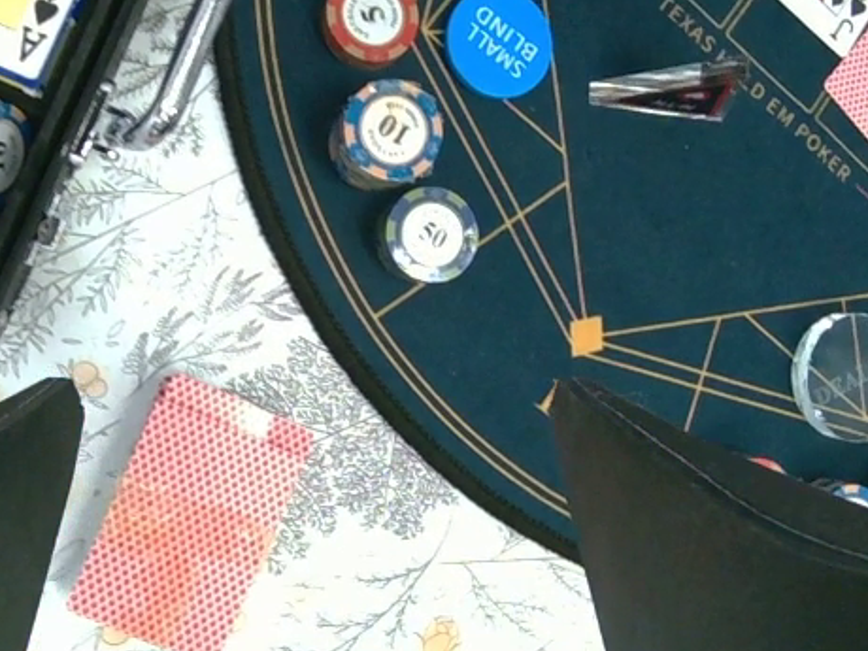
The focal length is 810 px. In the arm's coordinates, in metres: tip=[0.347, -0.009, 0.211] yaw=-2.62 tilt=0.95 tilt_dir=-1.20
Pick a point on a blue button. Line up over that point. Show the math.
Blue button: pixel (497, 31)
Going straight down, the gripper lands at: (232, 356)
Error right in the image ≈ 0.114 m
Error up in the image ≈ 0.144 m
Image right, in the arm's axes = (cos(yaw), sin(yaw)) = (cos(-2.62), sin(-2.62)) = (-0.867, -0.498)
Image up, in the arm's axes = (-sin(yaw), cos(yaw)) = (0.498, -0.867)
Move = error right × image right + error up × image up = 0.114 × (-0.867, -0.498) + 0.144 × (0.498, -0.867) = (-0.027, -0.182) m
Target = tip + move = (0.347, -0.009) + (-0.027, -0.182) = (0.320, -0.191) m
Distance to move = √((-0.027)² + (-0.182)²) = 0.184 m
Already lined up (within 0.02 m)? 0.184 ≥ 0.02, so no
